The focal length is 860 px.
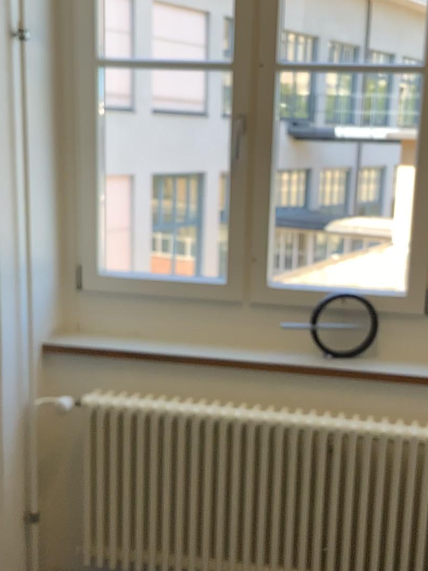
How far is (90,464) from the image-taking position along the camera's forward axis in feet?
9.65

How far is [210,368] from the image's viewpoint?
2926mm

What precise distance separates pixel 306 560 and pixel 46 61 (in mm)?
1873

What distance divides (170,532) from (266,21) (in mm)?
1711

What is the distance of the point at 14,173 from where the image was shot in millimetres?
2674

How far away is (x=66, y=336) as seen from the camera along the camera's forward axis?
10.4 feet

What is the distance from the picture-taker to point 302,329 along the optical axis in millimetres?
2992

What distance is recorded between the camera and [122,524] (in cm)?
293

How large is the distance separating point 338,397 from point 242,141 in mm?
913

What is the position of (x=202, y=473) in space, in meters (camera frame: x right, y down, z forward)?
(-0.04, 0.61, 2.78)

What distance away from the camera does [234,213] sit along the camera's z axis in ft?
9.75

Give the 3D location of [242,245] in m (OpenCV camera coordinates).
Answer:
(0.10, -0.14, 2.99)

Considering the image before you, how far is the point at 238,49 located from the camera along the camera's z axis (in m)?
2.88

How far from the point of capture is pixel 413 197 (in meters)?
2.83

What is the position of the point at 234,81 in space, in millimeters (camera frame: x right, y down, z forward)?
(69, -683, 2916)
